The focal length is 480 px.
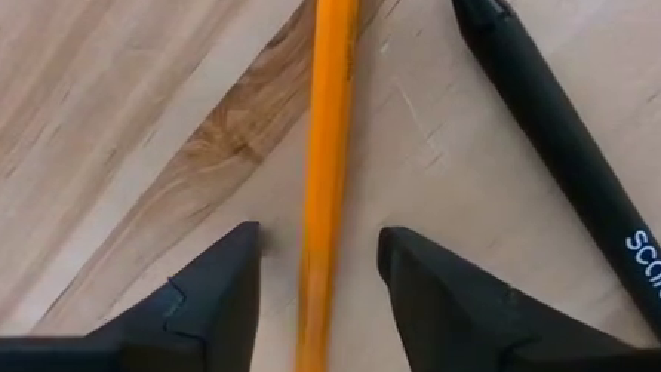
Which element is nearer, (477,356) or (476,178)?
(477,356)

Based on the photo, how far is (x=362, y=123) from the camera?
0.328 feet

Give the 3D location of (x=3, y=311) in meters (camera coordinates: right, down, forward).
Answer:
(-0.080, 0.031, 0.111)

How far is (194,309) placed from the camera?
0.216ft

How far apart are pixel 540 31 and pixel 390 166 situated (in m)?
0.039

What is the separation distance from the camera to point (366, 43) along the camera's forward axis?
0.312 ft

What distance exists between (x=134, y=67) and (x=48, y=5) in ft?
0.068

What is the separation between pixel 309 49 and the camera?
0.311ft

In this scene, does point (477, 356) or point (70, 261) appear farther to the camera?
point (70, 261)

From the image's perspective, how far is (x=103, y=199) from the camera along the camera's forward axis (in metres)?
0.103

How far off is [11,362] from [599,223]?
10.5cm

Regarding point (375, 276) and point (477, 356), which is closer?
point (477, 356)

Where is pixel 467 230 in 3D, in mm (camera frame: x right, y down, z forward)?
(30, 10, 109)

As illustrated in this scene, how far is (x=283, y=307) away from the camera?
113 millimetres

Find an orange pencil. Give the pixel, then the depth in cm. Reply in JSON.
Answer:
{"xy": [332, 88], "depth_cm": 9.1}

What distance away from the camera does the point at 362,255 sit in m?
0.110

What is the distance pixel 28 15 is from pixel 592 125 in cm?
11.7

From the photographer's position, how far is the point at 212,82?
0.096m

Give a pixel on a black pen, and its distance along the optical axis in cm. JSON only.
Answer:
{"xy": [559, 145], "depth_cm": 9.8}
